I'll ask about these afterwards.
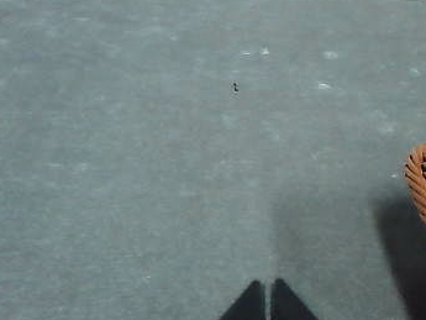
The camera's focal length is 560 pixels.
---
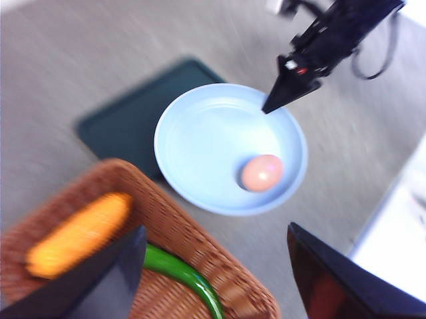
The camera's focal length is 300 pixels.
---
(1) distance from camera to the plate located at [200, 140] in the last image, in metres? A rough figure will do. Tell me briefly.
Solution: Close to 0.46 m.
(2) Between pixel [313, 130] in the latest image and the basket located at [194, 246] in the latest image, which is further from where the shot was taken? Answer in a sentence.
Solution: The more distant is pixel [313, 130] in the latest image.
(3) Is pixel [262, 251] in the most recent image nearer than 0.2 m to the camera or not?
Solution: Nope
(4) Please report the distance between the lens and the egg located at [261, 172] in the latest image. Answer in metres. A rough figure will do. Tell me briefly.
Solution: Around 0.43 m.
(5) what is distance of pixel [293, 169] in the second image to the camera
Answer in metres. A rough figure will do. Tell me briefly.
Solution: Roughly 0.45 m.
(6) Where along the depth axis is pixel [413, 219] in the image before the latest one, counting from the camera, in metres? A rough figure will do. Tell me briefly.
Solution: 0.34 m or so.
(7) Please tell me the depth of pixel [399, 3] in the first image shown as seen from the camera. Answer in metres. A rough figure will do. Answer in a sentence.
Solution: Its depth is about 0.71 m.
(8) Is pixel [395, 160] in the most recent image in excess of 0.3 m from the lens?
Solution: Yep
